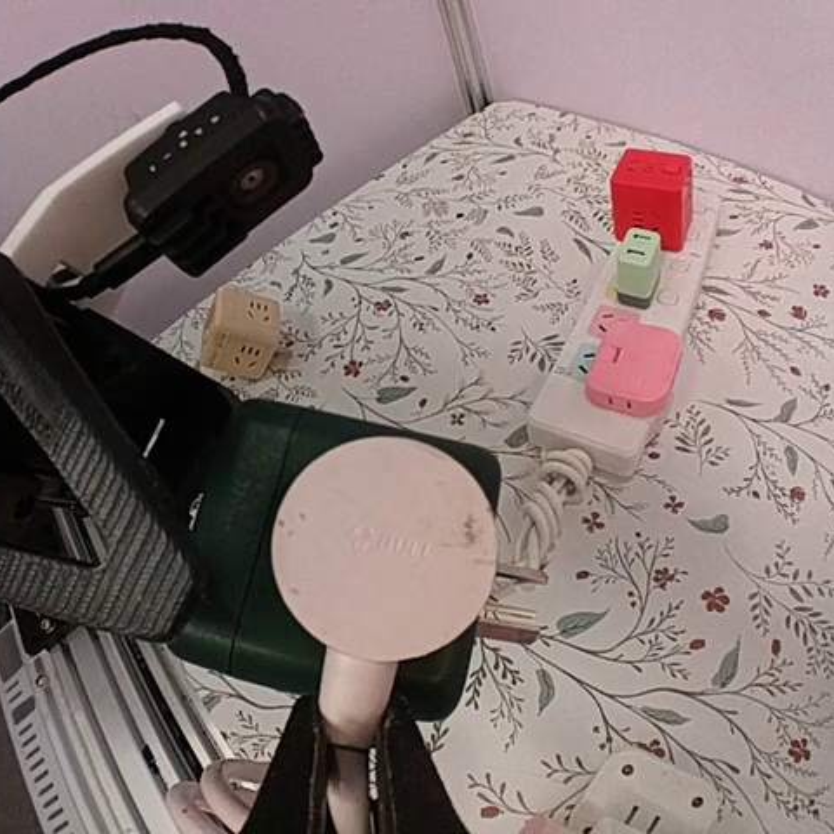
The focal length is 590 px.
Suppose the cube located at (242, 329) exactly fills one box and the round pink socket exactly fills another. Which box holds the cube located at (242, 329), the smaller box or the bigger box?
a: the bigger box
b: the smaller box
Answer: a: the bigger box
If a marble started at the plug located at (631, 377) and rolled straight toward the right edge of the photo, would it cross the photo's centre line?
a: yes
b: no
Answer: b: no
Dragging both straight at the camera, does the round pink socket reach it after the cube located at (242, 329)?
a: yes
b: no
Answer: b: no
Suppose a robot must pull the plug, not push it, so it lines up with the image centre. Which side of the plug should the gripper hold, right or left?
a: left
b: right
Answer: a: left
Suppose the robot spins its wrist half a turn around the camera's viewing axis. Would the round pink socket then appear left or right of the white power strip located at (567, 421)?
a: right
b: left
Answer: a: right
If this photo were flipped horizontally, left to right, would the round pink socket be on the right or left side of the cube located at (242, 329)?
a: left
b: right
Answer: a: left
